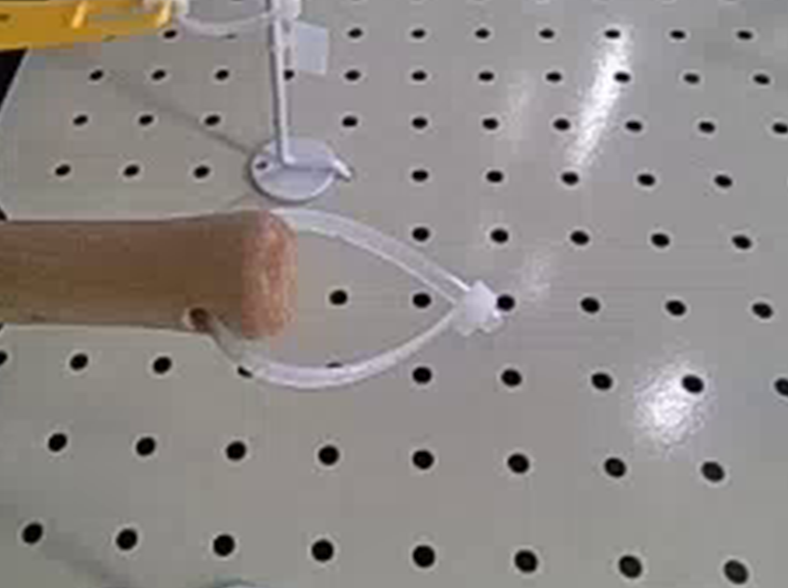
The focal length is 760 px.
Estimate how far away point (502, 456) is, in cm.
23.1
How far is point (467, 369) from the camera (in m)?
0.25
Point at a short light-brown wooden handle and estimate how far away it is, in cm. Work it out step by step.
Location: (166, 271)
Opposite edges: (24, 222), (24, 323)
Size in the image = 323 - 222 = 101 px
True size: about 1.5 cm
Depth = focal length * true size / size in the image = 760 * 1.5 / 101 = 11.3 cm
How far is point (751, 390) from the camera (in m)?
0.24
